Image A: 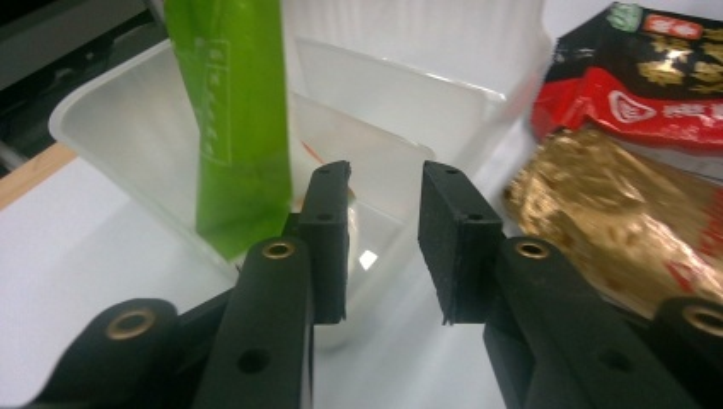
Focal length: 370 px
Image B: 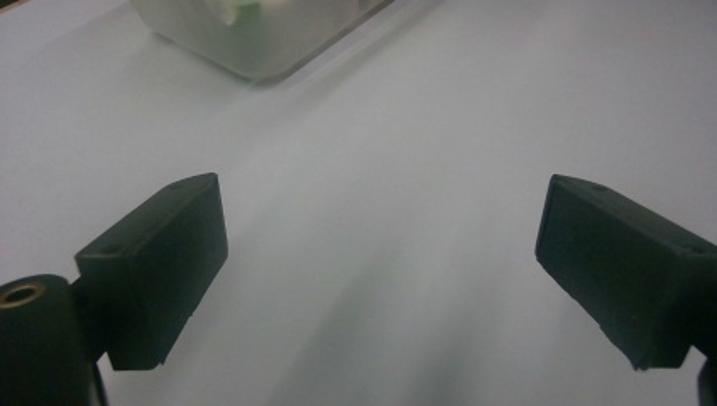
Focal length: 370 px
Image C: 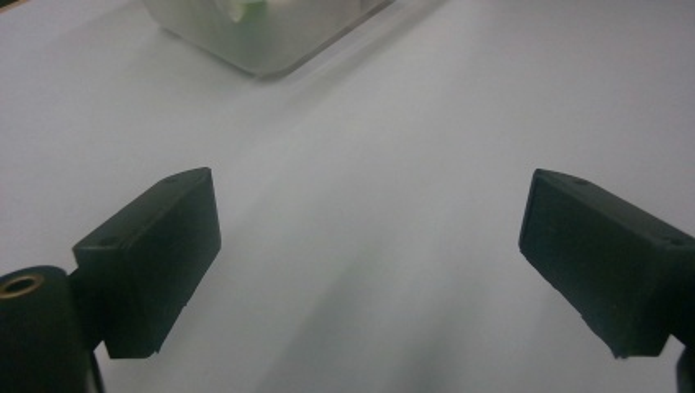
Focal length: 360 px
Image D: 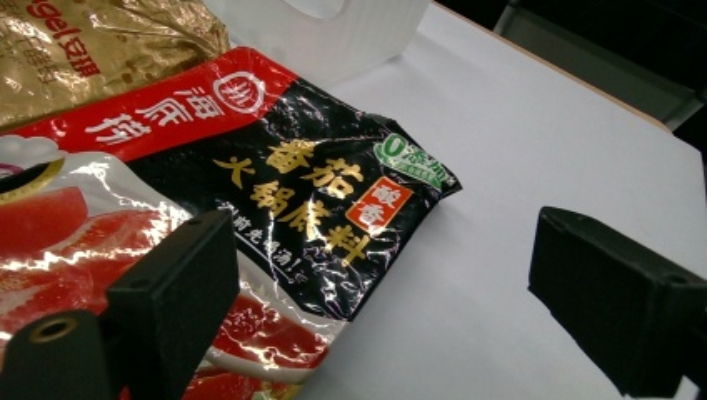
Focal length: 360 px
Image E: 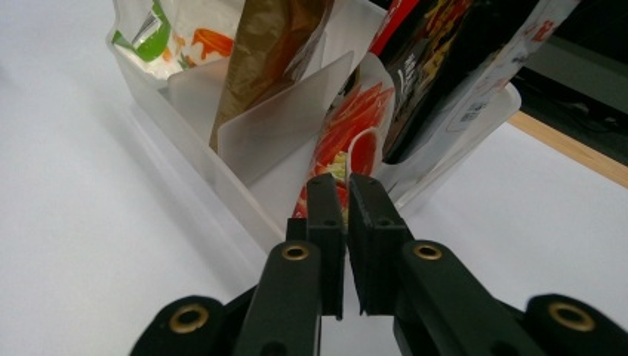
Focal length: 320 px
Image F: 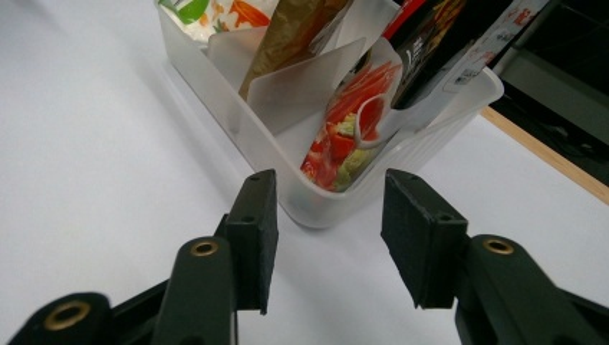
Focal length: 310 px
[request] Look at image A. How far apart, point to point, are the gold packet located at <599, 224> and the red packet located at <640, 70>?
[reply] Somewhere around 14.2 centimetres.
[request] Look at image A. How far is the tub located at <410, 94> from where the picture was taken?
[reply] 20.8 centimetres, roughly.
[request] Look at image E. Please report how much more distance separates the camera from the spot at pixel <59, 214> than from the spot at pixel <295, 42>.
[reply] Looks like 3.2 centimetres.
